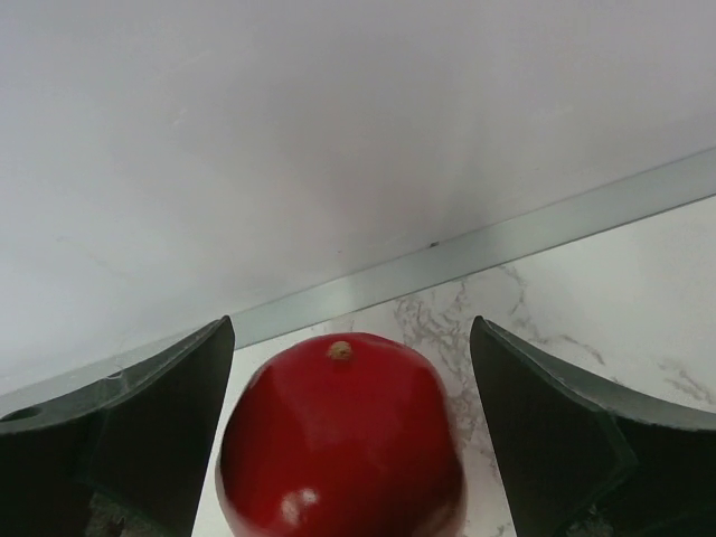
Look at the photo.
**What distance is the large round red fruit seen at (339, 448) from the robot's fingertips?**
Looks like 5.4 centimeters.

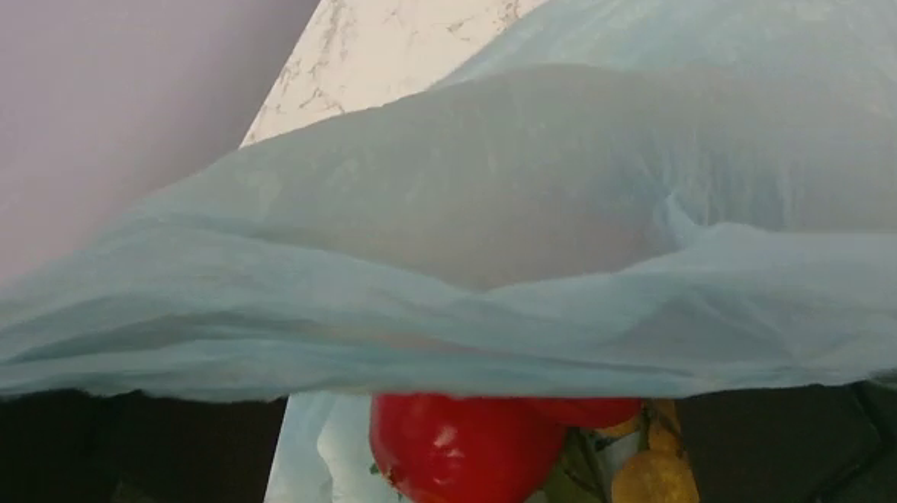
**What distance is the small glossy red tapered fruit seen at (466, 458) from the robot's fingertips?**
Looks like 10.6 centimeters.

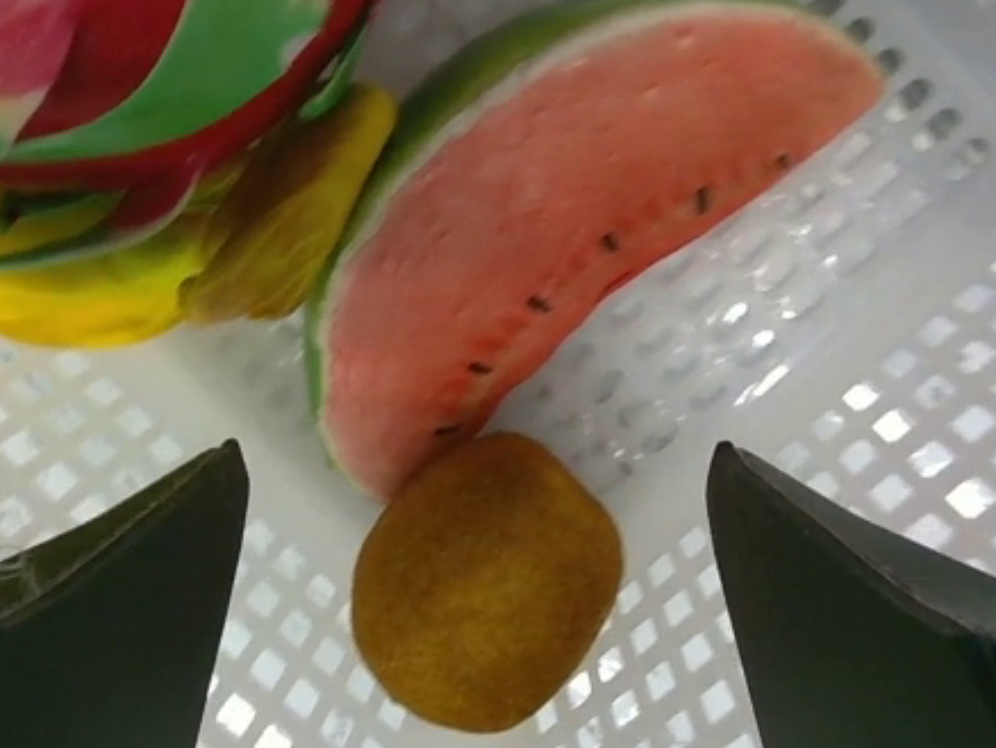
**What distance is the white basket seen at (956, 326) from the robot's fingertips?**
Looks like 12.0 centimeters.

